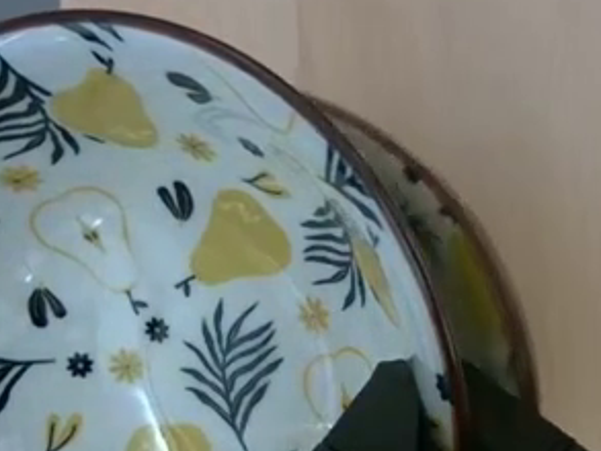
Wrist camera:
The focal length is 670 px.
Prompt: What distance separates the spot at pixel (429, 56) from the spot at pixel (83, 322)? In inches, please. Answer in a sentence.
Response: A string stretched from the spot at pixel (429, 56) to the spot at pixel (83, 322) would measure 4.4 inches.

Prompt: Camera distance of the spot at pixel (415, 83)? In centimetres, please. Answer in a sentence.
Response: The z-distance from the camera to the spot at pixel (415, 83) is 18.3 centimetres.

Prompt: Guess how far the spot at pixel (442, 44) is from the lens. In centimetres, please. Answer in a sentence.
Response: The depth of the spot at pixel (442, 44) is 18.1 centimetres.

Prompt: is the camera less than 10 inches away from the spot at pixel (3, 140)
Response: yes

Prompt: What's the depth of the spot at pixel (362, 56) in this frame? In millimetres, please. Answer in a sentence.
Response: Looking through the camera, the spot at pixel (362, 56) is about 188 millimetres away.

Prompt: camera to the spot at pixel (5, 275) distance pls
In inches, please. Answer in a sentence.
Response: Seen from the camera, the spot at pixel (5, 275) lies at a depth of 6.2 inches.

